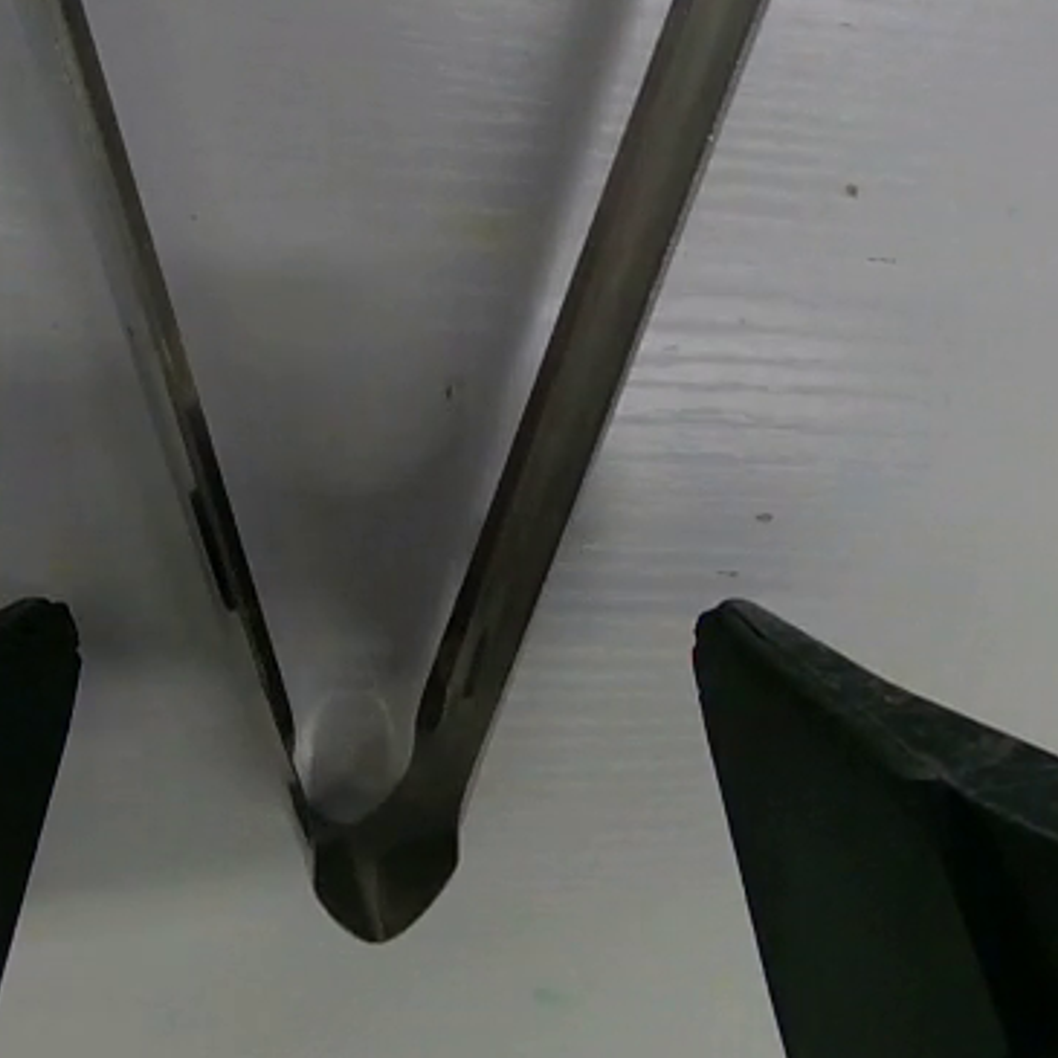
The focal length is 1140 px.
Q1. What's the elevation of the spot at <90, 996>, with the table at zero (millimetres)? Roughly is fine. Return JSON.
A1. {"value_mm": 0}

